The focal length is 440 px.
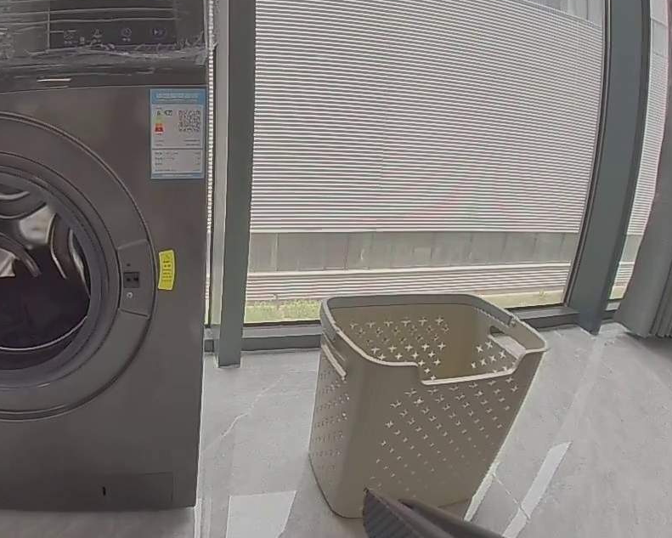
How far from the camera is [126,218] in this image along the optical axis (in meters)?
0.494

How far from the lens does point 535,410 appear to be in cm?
122.8

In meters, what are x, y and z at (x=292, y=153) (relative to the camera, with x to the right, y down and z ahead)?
(-0.104, -0.306, 1.175)

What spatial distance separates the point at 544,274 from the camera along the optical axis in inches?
70.56

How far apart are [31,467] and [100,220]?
0.439 m

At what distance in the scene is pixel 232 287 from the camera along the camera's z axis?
3.707 feet

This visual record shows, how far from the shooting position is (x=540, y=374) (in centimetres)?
143.9

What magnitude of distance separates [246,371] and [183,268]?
70.7 centimetres

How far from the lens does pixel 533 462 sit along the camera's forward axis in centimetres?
101.8

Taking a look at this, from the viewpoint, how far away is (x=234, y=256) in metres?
1.103

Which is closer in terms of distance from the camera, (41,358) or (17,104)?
(17,104)

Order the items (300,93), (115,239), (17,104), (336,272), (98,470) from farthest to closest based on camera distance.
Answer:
(336,272) > (300,93) > (98,470) > (115,239) > (17,104)

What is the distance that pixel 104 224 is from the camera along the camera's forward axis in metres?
0.488

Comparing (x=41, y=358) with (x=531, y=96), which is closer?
(x=41, y=358)

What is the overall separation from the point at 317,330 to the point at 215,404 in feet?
1.455

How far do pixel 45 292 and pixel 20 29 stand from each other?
36.2 centimetres

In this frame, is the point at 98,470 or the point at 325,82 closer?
the point at 98,470

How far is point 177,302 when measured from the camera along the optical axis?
1.820 ft

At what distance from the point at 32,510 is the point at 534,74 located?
179.0 cm

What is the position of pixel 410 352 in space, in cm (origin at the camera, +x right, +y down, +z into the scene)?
(16.1, 17.1, 97.0)

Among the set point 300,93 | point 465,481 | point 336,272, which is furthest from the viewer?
point 336,272

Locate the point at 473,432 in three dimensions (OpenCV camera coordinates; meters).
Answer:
(0.252, 0.275, 0.784)

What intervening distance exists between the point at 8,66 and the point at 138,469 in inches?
24.63
